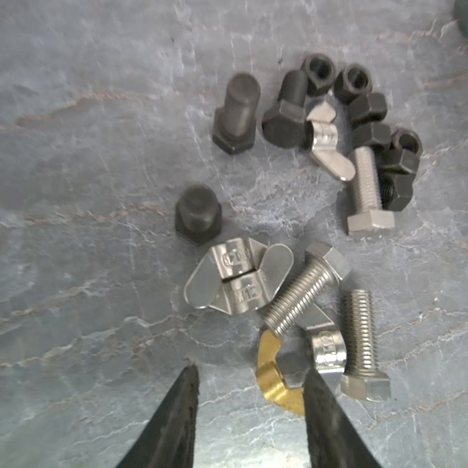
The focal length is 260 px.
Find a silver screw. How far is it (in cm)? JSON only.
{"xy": [327, 267], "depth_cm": 13.3}
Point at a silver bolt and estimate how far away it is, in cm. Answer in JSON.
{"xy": [366, 384], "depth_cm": 12.7}
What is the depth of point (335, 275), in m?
0.131
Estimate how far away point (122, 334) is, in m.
0.128
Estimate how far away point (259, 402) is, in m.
0.136
